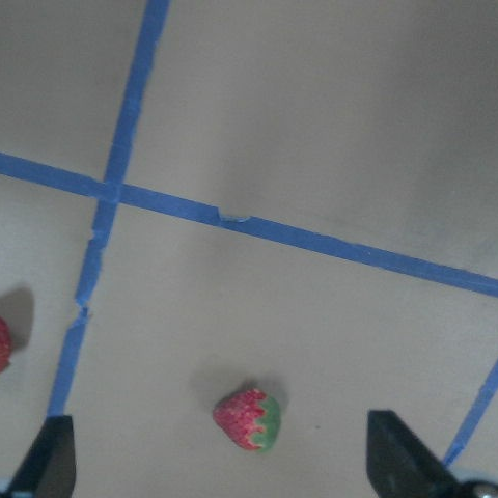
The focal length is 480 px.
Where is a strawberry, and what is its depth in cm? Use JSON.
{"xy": [247, 415], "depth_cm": 25.0}
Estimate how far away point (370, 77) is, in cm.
22.4
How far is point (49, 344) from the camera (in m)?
0.257
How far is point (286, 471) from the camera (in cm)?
29.5
